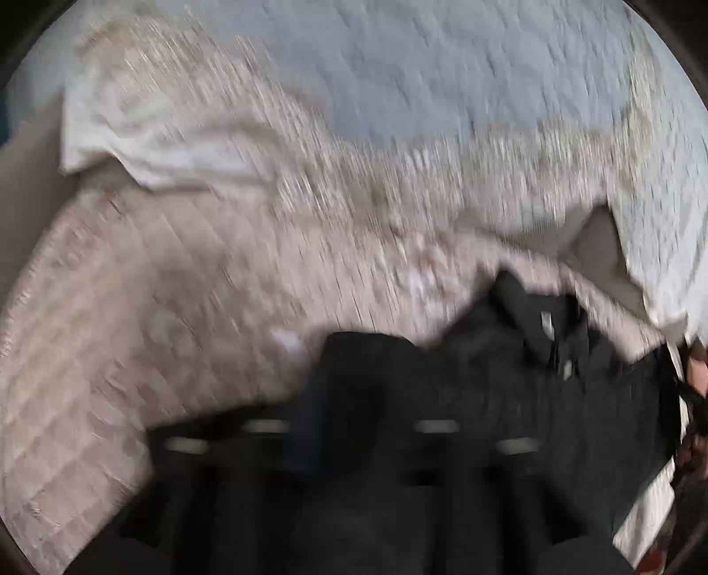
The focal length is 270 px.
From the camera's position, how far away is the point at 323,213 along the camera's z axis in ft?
0.715

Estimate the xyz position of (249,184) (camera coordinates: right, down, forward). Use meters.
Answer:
(-0.083, -0.098, 0.199)

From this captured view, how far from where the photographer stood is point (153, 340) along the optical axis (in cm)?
13.5

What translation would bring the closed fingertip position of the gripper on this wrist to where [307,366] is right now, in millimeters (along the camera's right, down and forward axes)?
(-25, 3, 28)

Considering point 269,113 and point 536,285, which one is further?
point 536,285

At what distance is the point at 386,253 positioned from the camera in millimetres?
227

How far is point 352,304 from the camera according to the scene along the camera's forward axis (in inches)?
7.53

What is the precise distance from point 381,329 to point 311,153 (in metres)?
0.143

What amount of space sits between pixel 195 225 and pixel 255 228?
0.051 metres

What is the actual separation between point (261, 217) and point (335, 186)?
0.066m

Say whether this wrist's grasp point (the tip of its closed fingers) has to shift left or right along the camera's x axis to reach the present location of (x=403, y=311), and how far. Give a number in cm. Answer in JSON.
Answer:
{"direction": "right", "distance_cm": 4.1}

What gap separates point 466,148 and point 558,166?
4.41 inches

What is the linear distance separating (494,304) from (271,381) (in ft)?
0.677

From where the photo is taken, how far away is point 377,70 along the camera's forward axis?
14.6cm

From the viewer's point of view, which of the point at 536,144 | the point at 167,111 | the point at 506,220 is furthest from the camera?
the point at 506,220

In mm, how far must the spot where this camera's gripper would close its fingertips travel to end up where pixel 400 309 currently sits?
86

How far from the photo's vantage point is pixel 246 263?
7.27 inches

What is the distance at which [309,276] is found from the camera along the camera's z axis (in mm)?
194

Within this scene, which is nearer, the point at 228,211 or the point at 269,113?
the point at 269,113

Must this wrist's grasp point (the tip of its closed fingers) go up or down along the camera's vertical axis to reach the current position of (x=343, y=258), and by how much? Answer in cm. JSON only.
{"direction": "up", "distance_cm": 7.0}

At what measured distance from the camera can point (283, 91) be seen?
0.511 feet

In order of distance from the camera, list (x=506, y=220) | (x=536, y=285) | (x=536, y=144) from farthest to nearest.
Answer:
1. (x=536, y=285)
2. (x=506, y=220)
3. (x=536, y=144)

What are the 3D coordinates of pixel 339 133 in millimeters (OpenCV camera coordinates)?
(-8, -129, 178)

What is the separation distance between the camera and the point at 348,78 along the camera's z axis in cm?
15.1

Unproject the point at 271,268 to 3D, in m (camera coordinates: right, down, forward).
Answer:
(-0.056, -0.025, 0.189)

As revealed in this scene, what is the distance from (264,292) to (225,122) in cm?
14.4
